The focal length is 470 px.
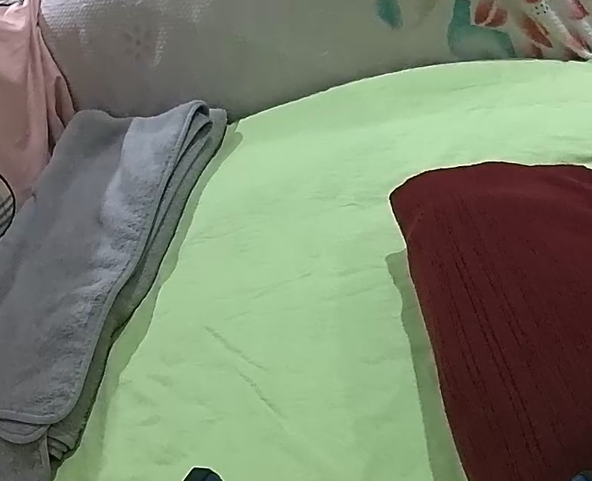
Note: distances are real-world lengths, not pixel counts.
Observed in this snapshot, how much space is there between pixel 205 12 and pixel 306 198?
314 millimetres

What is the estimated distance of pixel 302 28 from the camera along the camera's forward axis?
21.99 inches

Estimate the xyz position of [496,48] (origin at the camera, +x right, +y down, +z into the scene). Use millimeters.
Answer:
(238, -261, 531)

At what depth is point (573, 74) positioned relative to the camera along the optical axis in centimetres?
47.7

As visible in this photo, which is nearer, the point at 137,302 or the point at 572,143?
the point at 572,143

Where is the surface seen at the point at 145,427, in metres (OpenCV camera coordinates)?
(-0.122, 0.136, 0.328)

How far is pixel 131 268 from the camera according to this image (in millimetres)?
448

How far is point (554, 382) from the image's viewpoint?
16.4cm

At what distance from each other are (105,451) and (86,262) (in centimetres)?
20.7

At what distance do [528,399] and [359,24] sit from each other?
0.511 meters

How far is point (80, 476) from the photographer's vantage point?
316mm

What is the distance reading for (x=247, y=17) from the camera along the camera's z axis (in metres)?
0.559

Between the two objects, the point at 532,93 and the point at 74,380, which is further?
the point at 532,93

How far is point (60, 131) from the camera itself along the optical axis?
2.139ft

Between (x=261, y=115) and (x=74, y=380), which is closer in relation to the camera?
(x=74, y=380)

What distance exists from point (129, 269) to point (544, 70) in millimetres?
518

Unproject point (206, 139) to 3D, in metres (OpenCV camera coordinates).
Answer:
(-0.116, -0.130, 0.581)

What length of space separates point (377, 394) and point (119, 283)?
27.6 centimetres

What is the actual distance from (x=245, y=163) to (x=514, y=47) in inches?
14.45

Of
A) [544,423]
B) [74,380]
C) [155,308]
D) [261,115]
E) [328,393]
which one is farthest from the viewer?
[261,115]

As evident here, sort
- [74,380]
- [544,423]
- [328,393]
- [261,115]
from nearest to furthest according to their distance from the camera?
[544,423], [328,393], [74,380], [261,115]

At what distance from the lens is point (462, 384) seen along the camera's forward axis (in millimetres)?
192

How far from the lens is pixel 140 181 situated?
0.515 metres
